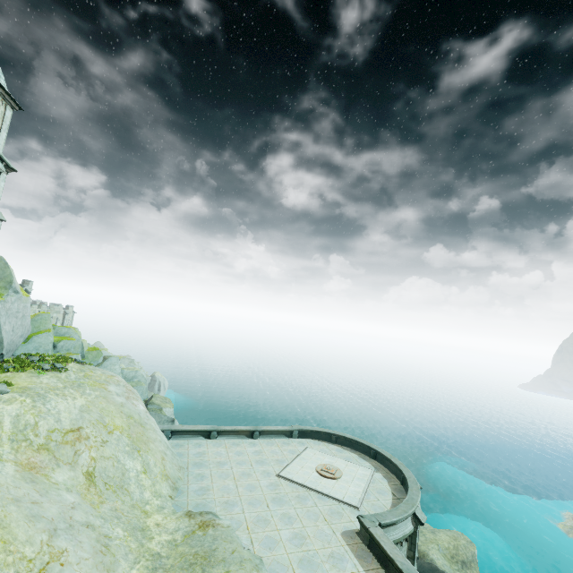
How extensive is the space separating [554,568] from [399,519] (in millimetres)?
33483

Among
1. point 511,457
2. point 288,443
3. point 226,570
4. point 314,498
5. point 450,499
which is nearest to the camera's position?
point 226,570

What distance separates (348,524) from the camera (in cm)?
1599

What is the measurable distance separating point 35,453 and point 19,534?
433cm

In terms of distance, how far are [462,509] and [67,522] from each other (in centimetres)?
5161

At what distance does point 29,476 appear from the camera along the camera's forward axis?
37.8 feet

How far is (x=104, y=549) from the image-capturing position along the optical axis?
426 inches

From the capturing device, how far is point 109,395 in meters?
19.2

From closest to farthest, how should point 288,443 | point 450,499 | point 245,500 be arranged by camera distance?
point 245,500, point 288,443, point 450,499

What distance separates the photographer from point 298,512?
16.4 metres

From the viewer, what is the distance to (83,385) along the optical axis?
1862cm

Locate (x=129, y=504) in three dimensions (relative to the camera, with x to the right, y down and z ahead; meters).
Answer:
(-7.73, 10.73, 14.10)

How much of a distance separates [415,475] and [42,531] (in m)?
61.3

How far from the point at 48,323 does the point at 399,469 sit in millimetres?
29296

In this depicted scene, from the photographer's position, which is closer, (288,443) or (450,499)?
(288,443)

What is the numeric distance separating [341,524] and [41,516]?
552 inches

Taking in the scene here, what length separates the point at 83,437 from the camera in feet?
48.6

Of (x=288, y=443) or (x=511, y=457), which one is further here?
(x=511, y=457)

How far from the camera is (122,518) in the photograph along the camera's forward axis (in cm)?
1293

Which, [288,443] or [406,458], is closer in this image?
[288,443]

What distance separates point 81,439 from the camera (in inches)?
578

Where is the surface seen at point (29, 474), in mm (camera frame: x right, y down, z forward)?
(-10416, 7627, 11594)

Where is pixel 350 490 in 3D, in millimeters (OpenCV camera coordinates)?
(4277, 13608, 19141)
